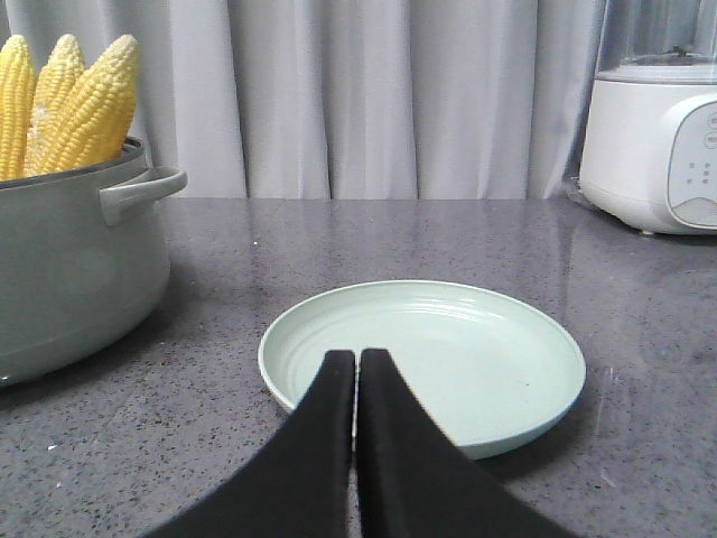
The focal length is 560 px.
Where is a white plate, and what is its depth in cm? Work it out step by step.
Location: (496, 372)
Edges: (275, 320), (574, 398)
Apparent size = sqrt((574 - 275)^2 + (398 - 320)^2) = 309 px
Real size: about 19.4 cm
Depth = focal length * real size / apparent size = 560 * 19.4 / 309 = 35.2 cm
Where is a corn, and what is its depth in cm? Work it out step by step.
Location: (63, 70)
Edges: (24, 156), (76, 39)
Apparent size = sqrt((76 - 24)^2 + (156 - 39)^2) = 128 px
Real size: about 10.5 cm
Depth = focal length * real size / apparent size = 560 * 10.5 / 128 = 45.9 cm
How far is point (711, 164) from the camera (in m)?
0.558
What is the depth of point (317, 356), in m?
0.374
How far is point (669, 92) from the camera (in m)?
0.558
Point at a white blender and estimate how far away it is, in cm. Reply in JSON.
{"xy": [648, 168], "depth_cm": 58.5}
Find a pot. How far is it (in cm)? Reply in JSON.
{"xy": [83, 247], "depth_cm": 34.6}
